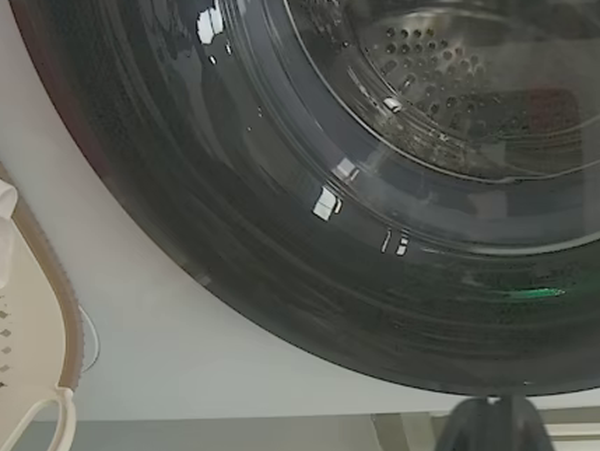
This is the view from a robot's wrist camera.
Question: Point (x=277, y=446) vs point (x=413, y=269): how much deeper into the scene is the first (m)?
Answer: 0.741

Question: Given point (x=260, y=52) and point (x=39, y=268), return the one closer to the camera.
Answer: point (x=260, y=52)

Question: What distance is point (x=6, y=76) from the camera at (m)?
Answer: 0.507

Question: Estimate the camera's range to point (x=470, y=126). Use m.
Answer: 0.466

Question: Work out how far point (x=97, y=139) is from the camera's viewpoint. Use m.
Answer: 0.461

